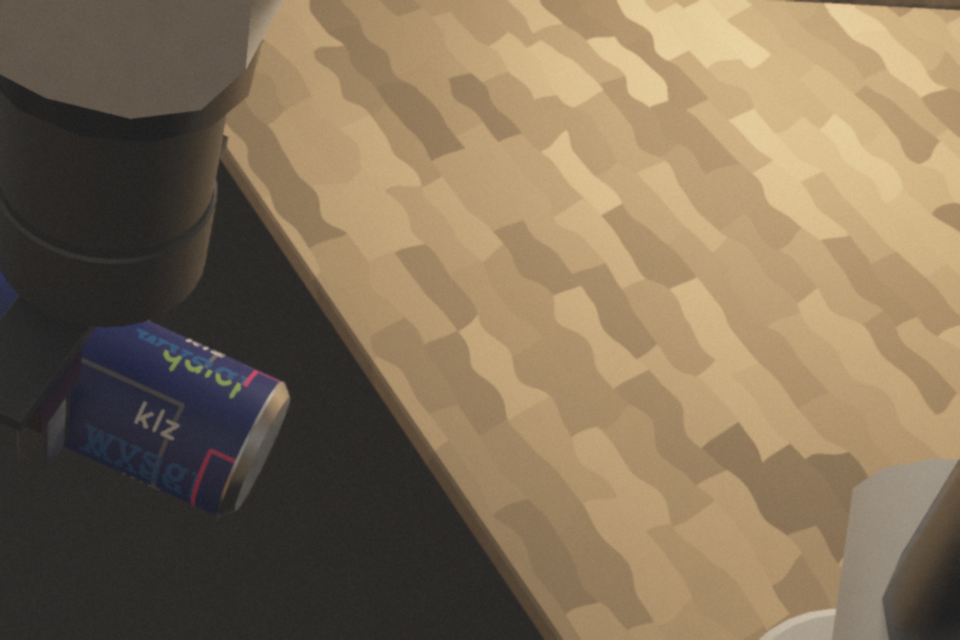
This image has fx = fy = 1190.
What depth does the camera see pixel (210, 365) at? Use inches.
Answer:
16.4
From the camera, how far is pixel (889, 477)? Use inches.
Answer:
16.4
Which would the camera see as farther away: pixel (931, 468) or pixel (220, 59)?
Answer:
pixel (931, 468)
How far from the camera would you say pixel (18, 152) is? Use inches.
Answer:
12.1
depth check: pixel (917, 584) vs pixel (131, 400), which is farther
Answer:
pixel (131, 400)
